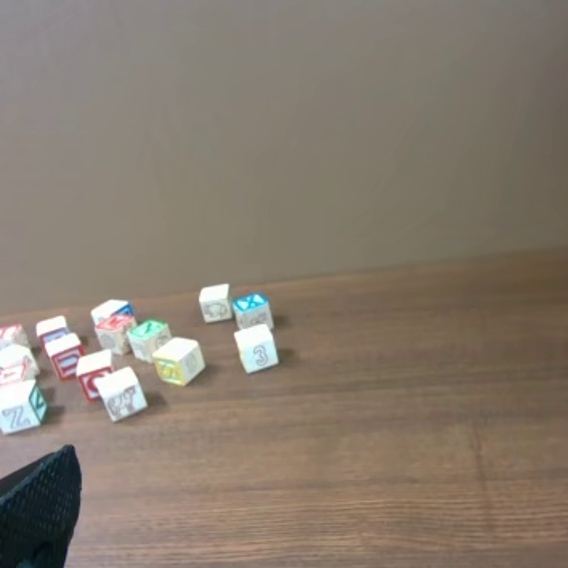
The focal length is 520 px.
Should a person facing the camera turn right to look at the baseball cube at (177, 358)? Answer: Yes.
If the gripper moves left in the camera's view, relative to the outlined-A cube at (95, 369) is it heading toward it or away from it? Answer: Toward it.
